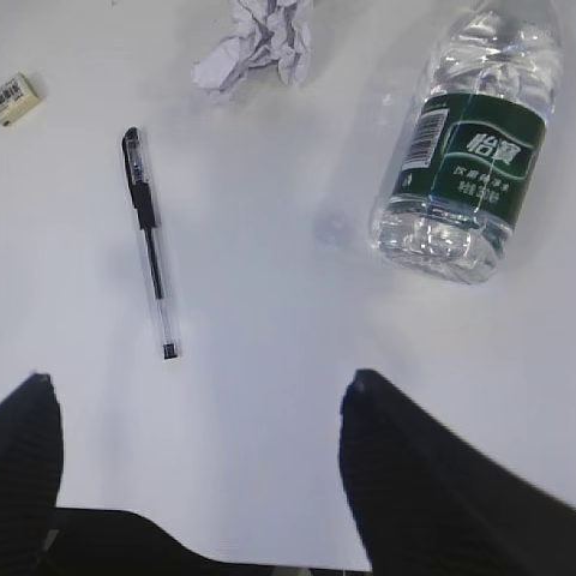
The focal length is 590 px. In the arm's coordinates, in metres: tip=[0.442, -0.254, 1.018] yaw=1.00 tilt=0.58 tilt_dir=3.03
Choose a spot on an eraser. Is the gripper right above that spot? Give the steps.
Eraser: pixel (15, 99)
Where the gripper would land: (300, 340)
Error right in the image ~ -0.191 m
Error up in the image ~ 0.165 m
Image right, in the arm's axes = (cos(yaw), sin(yaw)) = (cos(1.00), sin(1.00)) = (0.540, 0.841)
Image up, in the arm's axes = (-sin(yaw), cos(yaw)) = (-0.841, 0.540)
Move = error right * image right + error up * image up = -0.191 * (0.540, 0.841) + 0.165 * (-0.841, 0.540) = (-0.242, -0.072) m
New position = tip + move = (0.442, -0.254) + (-0.242, -0.072) = (0.200, -0.326) m
Distance to move = sqrt((-0.242)**2 + (-0.072)**2) = 0.252 m
Lined up (within 0.02 m)? 0.252 >= 0.02, so no
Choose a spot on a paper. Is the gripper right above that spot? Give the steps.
Paper: pixel (261, 41)
Where the gripper would land: (300, 340)
Error right in the image ~ -0.017 m
Error up in the image ~ 0.171 m
Image right, in the arm's axes = (cos(yaw), sin(yaw)) = (cos(1.00), sin(1.00)) = (0.540, 0.841)
Image up, in the arm's axes = (-sin(yaw), cos(yaw)) = (-0.841, 0.540)
Move = error right * image right + error up * image up = -0.017 * (0.540, 0.841) + 0.171 * (-0.841, 0.540) = (-0.153, 0.078) m
New position = tip + move = (0.442, -0.254) + (-0.153, 0.078) = (0.289, -0.176) m
Distance to move = sqrt((-0.153)**2 + 0.078**2) = 0.172 m
Lined up (within 0.02 m)? 0.172 >= 0.02, so no
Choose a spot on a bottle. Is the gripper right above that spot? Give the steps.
Bottle: pixel (463, 157)
Where the gripper would land: (300, 340)
Error right in the image ~ 0.083 m
Error up in the image ~ 0.089 m
Image right, in the arm's axes = (cos(yaw), sin(yaw)) = (cos(1.00), sin(1.00)) = (0.540, 0.841)
Image up, in the arm's axes = (-sin(yaw), cos(yaw)) = (-0.841, 0.540)
Move = error right * image right + error up * image up = 0.083 * (0.540, 0.841) + 0.089 * (-0.841, 0.540) = (-0.030, 0.118) m
New position = tip + move = (0.442, -0.254) + (-0.030, 0.118) = (0.412, -0.136) m
Distance to move = sqrt((-0.030)**2 + 0.118**2) = 0.122 m
Lined up (within 0.02 m)? 0.122 >= 0.02, so no
